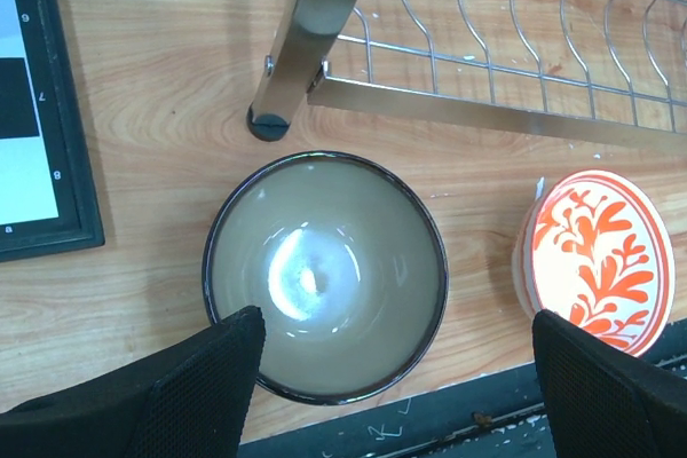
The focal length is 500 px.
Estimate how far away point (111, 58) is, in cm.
24.5
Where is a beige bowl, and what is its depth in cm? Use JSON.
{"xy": [323, 253], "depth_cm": 26.6}
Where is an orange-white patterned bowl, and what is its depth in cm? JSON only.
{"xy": [593, 267], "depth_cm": 33.5}
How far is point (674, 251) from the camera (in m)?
0.400
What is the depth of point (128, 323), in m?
0.235
